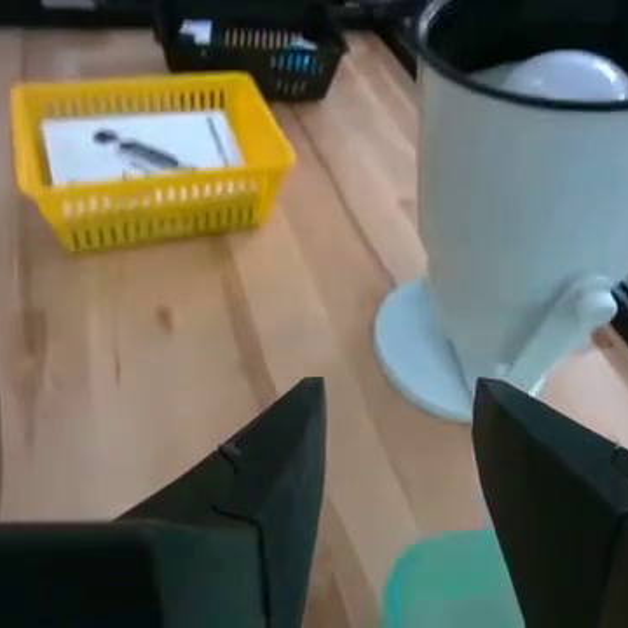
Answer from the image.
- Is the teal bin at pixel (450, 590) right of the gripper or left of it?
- Should be right.
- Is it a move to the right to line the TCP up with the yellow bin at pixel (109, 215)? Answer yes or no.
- No
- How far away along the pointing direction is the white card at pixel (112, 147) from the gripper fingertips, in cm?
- About 26.9 cm.
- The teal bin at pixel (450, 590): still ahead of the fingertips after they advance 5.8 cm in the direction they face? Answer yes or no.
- Yes
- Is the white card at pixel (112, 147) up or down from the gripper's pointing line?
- The gripper should go up.
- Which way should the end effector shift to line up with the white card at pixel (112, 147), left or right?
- From what I can see, left.
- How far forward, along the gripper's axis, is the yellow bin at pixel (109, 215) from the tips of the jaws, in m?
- 0.225 m or so.
